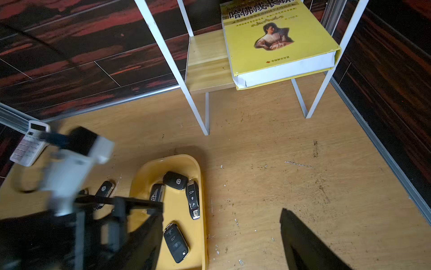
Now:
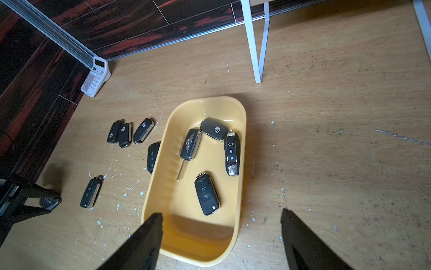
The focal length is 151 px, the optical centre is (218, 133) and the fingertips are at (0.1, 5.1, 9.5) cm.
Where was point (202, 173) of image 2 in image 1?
[170, 224]
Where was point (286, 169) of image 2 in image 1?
[236, 202]
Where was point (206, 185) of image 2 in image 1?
[174, 234]
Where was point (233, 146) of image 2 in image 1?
[193, 193]
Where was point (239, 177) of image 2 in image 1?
[201, 218]
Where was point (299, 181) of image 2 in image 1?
[245, 210]
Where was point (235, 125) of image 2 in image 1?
[192, 174]
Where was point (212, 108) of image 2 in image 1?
[171, 164]
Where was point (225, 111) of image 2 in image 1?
[182, 164]
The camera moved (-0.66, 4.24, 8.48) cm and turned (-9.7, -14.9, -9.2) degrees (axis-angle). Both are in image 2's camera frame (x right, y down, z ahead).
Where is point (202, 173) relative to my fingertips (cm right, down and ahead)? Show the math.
Same point in image 1: (170, 224)
Lens distortion: small, but non-square pixels can throw off triangulation
Depth by eye ~ 29.8 cm
Right of the camera ~ -3.0 cm
Down from the camera ~ 7.3 cm
From the fingertips = (right, down, depth) - fingertips = (-3.0, 7.3, 29.8) - (0.1, 5.1, 9.5) = (-3.1, 2.2, 20.3) cm
Would closing now pinch that exact spot? no
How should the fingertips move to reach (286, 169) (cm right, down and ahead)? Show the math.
Same point in image 1: (236, 202)
Lens distortion: small
Without the rotation = (236, 202) rotated by (9.7, 14.9, 9.2) degrees = (266, 181)
Shift in x = 266 - 286 = -20 px
Pixels from centre = 266 - 218 = 48 px
Depth = (focal length * move right - pixels from centre * move ahead) / shift = (151 * (-0.66) - 48 * 8.48) / (-20) = (-99.66 - 407.04) / (-20) = -506.7 / (-20) = 25.3 cm
Right of the camera ~ 11.5 cm
Down from the camera ~ 5.6 cm
From the fingertips = (right, down, depth) - fingertips = (11.5, 5.6, 25.3) - (0.1, 5.1, 9.5) = (11.4, 0.5, 15.8) cm
Would closing now pinch that exact spot? no
